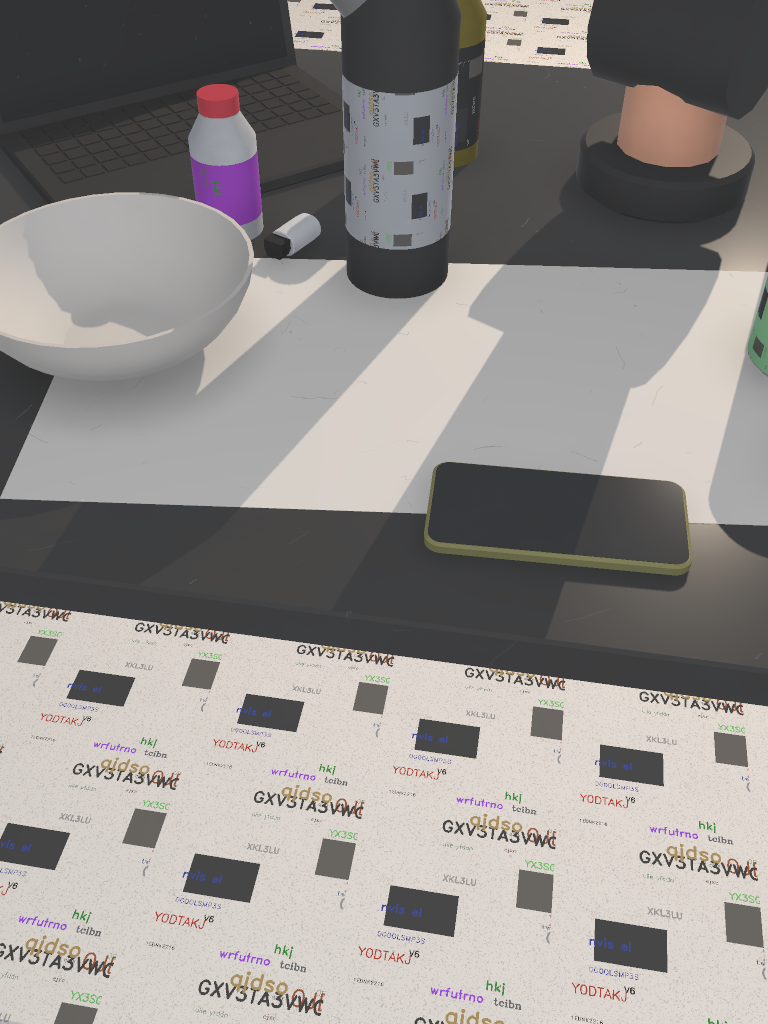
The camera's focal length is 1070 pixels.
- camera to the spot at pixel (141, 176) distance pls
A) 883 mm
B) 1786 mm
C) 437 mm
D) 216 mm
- A)
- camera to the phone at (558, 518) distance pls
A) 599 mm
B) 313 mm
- A)
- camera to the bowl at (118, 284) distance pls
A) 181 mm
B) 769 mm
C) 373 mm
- B)
